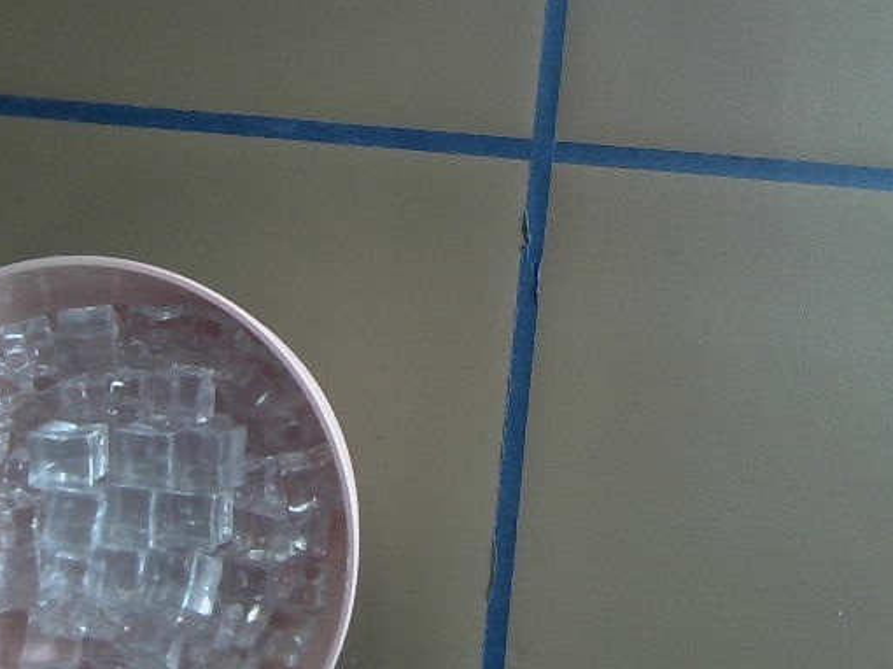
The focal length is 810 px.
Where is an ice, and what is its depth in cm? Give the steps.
Position in the image: (65, 450)
Opposite edges: (30, 454), (105, 454)
Size in pixels = 105 − 30 = 75 px
Actual size ≈ 2.9 cm
Distance = focal length × actual size ÷ size in pixels = 810 × 2.9 ÷ 75 = 31.3 cm
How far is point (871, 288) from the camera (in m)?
0.371
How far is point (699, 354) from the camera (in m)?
0.373
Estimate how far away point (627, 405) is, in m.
0.373
